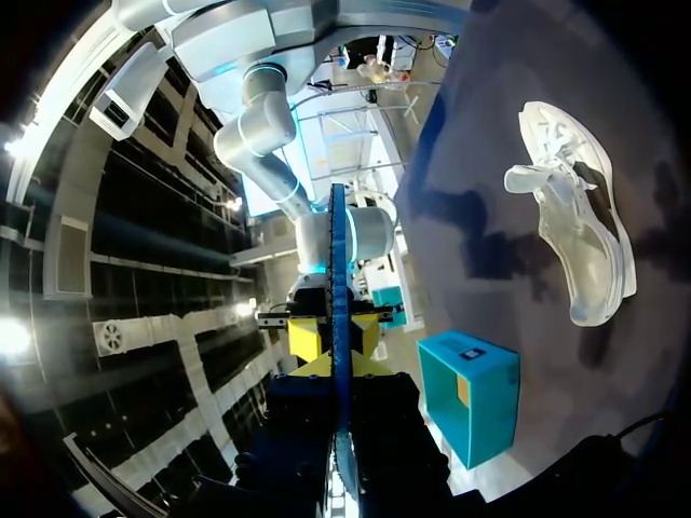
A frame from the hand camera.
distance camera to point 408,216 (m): 0.95
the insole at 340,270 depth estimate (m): 0.10
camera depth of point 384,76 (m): 1.72
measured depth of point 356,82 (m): 2.27
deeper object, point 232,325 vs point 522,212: point 232,325
